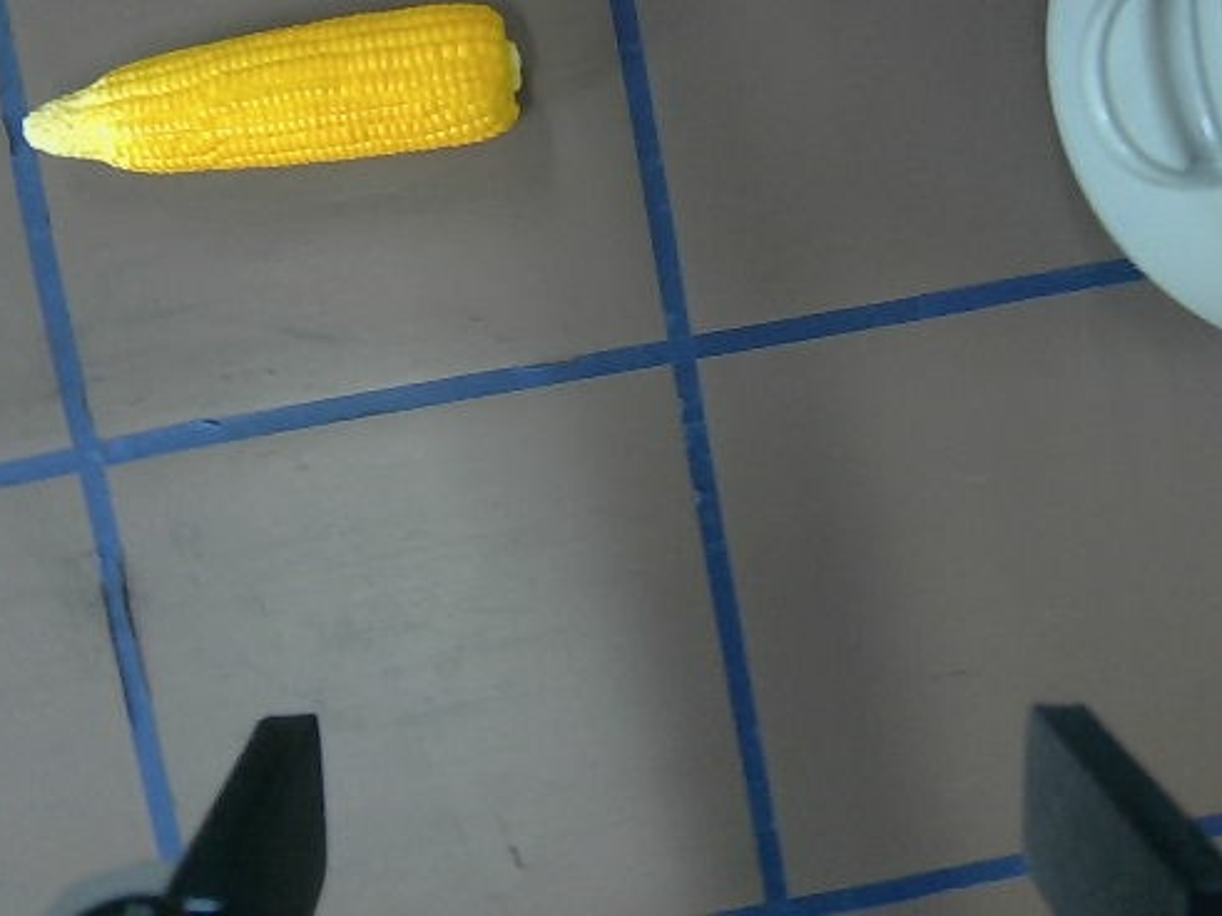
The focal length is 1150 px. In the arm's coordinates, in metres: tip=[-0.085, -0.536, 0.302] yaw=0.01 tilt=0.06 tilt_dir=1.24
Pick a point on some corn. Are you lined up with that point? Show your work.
Corn: at (409, 80)
Where the gripper would land: (592, 427)
Offset right in the picture ~ -0.066 m
Offset up in the picture ~ 0.131 m
Picture right, in the arm's axes = (cos(yaw), sin(yaw)) = (cos(0.01), sin(0.01)) = (1.000, 0.010)
Picture up, in the arm's axes = (-sin(yaw), cos(yaw)) = (-0.010, 1.000)
Move = offset right * picture right + offset up * picture up = -0.066 * (1.000, 0.010) + 0.131 * (-0.010, 1.000) = (-0.067, 0.130) m
Target = tip + move = (-0.085, -0.536) + (-0.067, 0.130) = (-0.152, -0.406) m
Length of the move = sqrt((-0.067)**2 + 0.130**2) = 0.146 m
Lined up (within 0.02 m)? 0.146 >= 0.02, so no
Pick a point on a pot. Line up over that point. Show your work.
Pot: at (1205, 1)
Where the gripper would land: (592, 427)
Offset right in the picture ~ 0.178 m
Offset up in the picture ~ 0.141 m
Picture right, in the arm's axes = (cos(yaw), sin(yaw)) = (cos(0.01), sin(0.01)) = (1.000, 0.010)
Picture up, in the arm's axes = (-sin(yaw), cos(yaw)) = (-0.010, 1.000)
Move = offset right * picture right + offset up * picture up = 0.178 * (1.000, 0.010) + 0.141 * (-0.010, 1.000) = (0.177, 0.143) m
Target = tip + move = (-0.085, -0.536) + (0.177, 0.143) = (0.092, -0.393) m
Length of the move = sqrt(0.177**2 + 0.143**2) = 0.228 m
Lined up before moving (within 0.02 m)? 0.228 >= 0.02, so no
